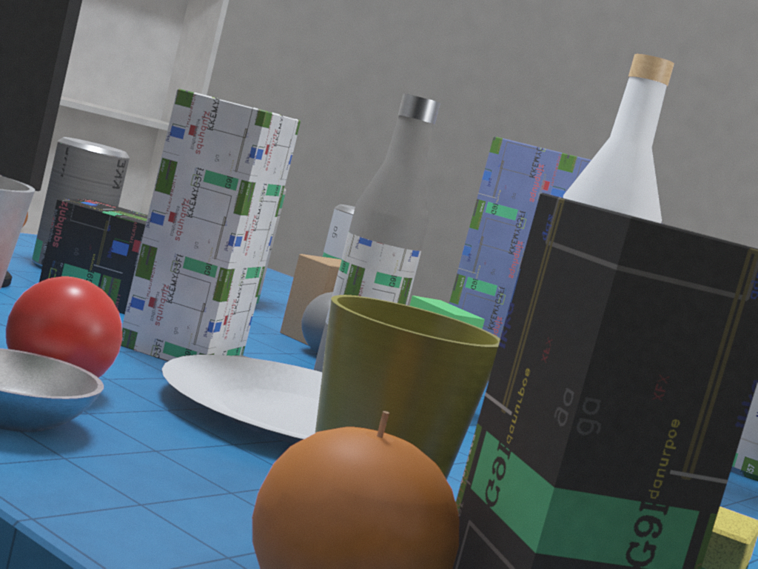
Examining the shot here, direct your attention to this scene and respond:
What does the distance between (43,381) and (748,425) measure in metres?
0.573

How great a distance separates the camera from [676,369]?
40.8cm

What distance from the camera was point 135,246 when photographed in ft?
3.013

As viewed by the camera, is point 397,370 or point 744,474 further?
point 744,474

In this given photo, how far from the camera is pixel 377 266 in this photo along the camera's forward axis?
0.864 meters

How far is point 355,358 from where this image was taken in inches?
21.11

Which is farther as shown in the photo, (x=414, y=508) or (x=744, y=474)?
(x=744, y=474)

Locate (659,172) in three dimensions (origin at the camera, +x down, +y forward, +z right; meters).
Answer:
(-0.472, 4.696, 1.179)

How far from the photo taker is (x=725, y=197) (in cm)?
491.8

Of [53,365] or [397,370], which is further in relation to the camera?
[53,365]

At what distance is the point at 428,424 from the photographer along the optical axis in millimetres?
537

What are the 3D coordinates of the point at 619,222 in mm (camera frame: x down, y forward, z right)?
(-22, 398, 86)

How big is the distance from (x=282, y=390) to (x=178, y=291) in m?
0.103

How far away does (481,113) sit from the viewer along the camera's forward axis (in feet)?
13.766

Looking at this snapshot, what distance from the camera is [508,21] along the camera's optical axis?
13.649 ft

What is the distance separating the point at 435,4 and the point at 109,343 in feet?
11.547

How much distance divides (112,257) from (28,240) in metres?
0.291
